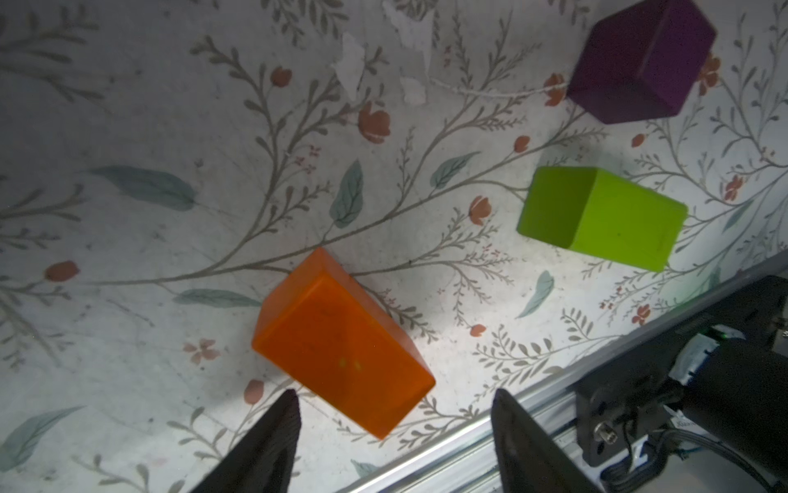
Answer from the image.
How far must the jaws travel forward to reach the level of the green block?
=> roughly 3.5 cm
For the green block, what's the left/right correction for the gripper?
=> right by 7.4 cm
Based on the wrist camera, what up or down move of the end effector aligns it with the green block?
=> up by 5.2 cm
